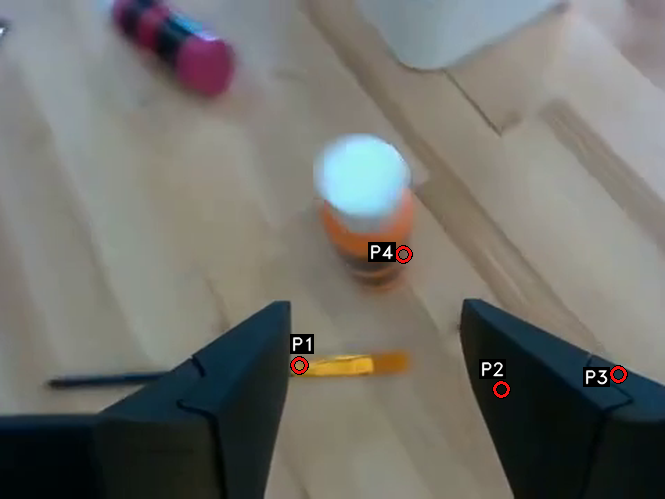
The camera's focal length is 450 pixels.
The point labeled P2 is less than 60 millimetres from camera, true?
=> Nope
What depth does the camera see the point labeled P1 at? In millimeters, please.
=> 222 millimetres
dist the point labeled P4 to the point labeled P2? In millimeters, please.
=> 111 millimetres
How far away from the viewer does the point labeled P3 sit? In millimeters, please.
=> 69 millimetres
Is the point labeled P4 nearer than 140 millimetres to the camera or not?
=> Nope
